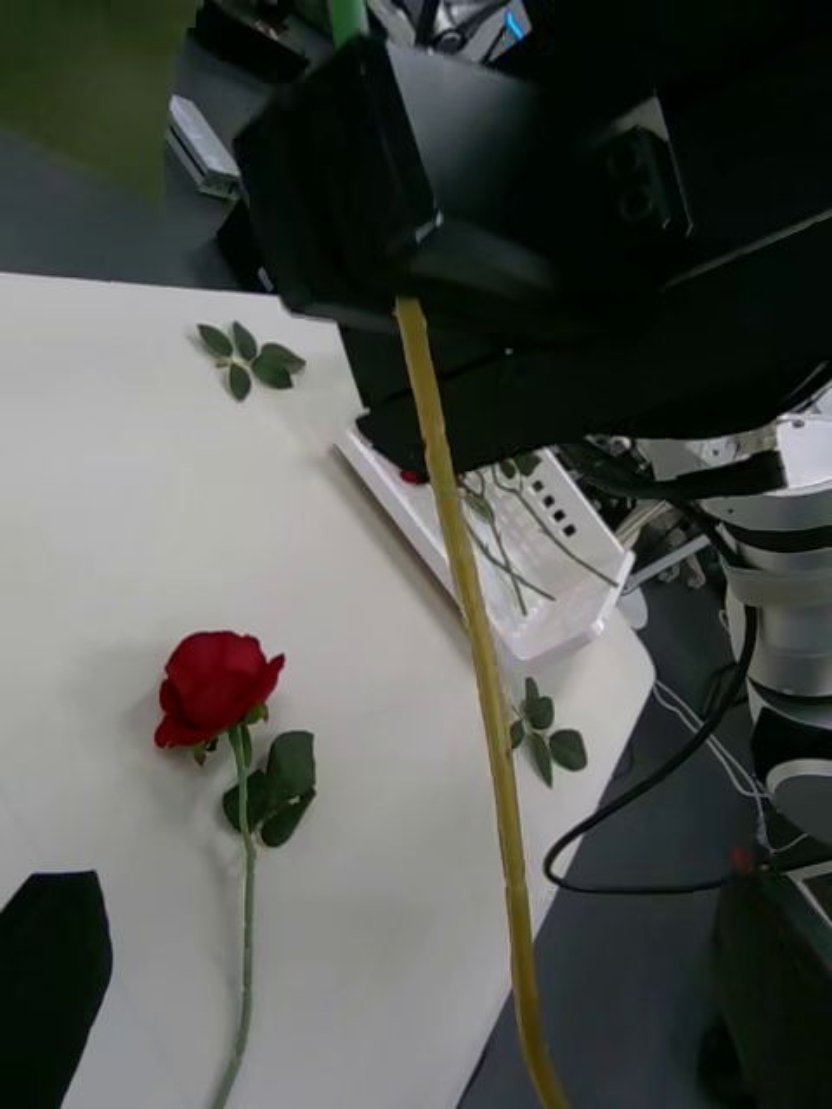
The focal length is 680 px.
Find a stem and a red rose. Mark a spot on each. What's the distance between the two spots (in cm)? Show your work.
Stem: at (234, 737), depth ~ 46.1 cm
Red rose: at (203, 687), depth ~ 43.4 cm
Difference across the image ~ 4.2 cm
Depth difference = 46.1 - 43.4 = 2.7 cm
Total distance = sqrt(difference across the image**2 + depth difference**2) = sqrt(4.2**2 + 2.7**2) = 5.0 cm
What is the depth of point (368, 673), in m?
0.625
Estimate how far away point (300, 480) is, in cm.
70.6
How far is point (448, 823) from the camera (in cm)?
59.4
